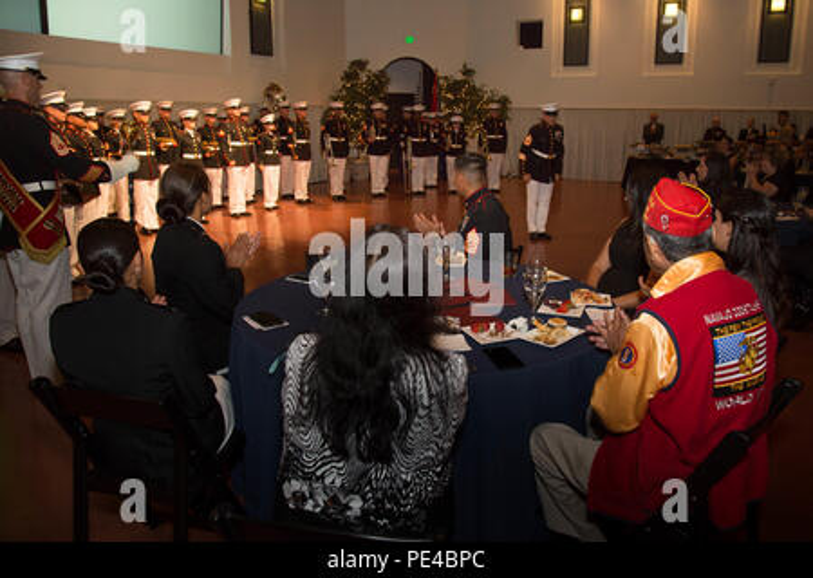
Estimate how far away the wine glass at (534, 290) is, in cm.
290.0
